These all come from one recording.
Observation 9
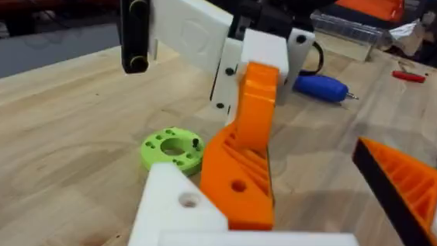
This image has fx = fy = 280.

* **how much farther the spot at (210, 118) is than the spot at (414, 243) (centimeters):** 38.0
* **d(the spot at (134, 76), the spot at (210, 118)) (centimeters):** 20.3
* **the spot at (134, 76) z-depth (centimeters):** 58.6
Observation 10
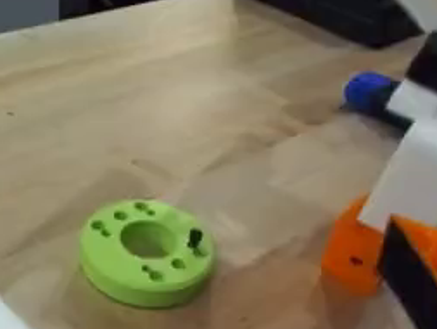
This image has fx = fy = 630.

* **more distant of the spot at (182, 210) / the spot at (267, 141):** spot at (267, 141)
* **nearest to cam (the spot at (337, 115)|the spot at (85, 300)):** spot at (85, 300)
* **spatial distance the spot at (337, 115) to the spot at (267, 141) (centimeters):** 10.1
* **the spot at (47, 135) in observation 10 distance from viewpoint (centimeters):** 52.6
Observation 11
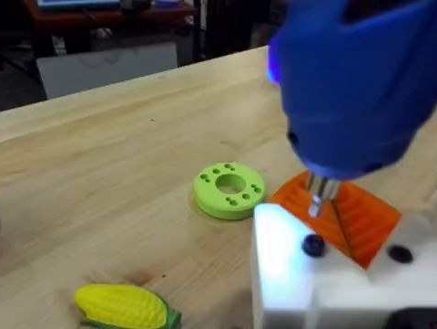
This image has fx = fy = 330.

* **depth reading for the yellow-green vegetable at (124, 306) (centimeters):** 27.0
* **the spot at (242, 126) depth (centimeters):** 55.8
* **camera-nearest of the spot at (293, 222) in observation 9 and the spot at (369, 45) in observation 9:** spot at (293, 222) in observation 9
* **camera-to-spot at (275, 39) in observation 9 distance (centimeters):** 20.9
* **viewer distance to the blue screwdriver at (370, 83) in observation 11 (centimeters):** 6.9
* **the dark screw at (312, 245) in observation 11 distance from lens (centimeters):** 11.0
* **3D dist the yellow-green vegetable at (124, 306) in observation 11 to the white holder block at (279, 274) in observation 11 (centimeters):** 20.7
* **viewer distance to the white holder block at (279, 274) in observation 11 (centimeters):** 10.3
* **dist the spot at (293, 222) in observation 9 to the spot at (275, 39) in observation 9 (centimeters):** 22.8
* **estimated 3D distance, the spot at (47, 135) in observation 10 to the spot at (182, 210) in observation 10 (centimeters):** 14.1
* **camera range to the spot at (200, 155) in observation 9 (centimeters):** 38.7
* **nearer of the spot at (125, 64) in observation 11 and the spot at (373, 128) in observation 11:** spot at (373, 128) in observation 11
